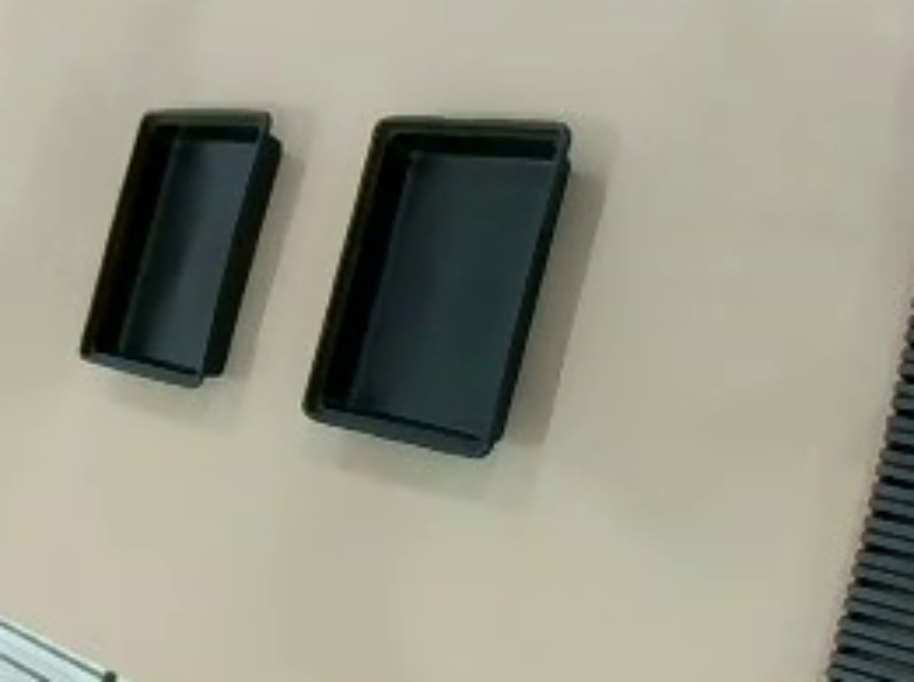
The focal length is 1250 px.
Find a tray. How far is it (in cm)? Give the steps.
Position in the image: (201, 180)
Opposite edges: (146, 377), (216, 113)
Size in pixels = √((216 - 146)² + (377 - 113)²) = 273 px
True size ≈ 19.1 cm
Depth = focal length · true size / size in pixels = 1250 · 19.1 / 273 = 87.5 cm
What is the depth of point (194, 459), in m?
0.83
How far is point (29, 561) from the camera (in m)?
0.93
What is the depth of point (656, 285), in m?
0.65
